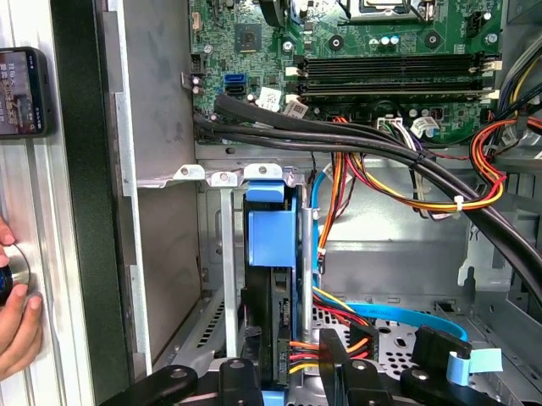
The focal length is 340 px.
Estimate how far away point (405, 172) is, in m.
0.30
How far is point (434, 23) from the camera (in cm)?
25.9
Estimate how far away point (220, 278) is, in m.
0.33
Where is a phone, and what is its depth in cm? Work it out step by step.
Location: (25, 103)
Edge pixels: (26, 47), (26, 137)
Size in pixels = 137 - 47 = 90 px
Real size ~ 8.0 cm
Depth = focal length * real size / size in pixels = 340 * 8.0 / 90 = 30.2 cm
